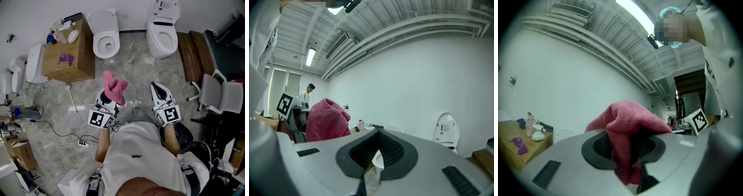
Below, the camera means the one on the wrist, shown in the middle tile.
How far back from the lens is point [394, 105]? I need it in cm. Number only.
121.8
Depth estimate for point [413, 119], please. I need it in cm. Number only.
97.1
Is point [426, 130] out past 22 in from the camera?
Yes.
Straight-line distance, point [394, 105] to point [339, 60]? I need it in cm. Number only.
217.1
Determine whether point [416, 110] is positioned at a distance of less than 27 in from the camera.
No.
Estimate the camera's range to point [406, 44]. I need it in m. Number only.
1.110
